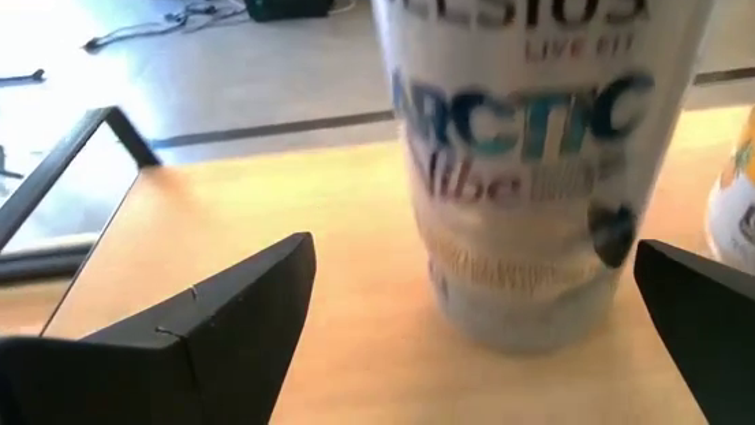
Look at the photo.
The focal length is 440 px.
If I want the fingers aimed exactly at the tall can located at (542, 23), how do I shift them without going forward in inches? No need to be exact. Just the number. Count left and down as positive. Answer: [0, -2]
